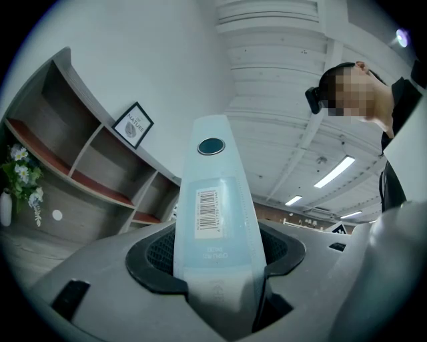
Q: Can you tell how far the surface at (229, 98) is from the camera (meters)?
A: about 1.236 m
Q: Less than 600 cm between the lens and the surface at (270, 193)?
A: yes
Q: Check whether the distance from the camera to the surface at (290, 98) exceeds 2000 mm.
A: no
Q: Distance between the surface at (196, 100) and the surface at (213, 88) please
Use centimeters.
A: about 31.4 cm
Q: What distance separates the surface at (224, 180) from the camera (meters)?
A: about 0.101 m
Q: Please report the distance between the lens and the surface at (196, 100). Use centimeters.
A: about 74.1 cm
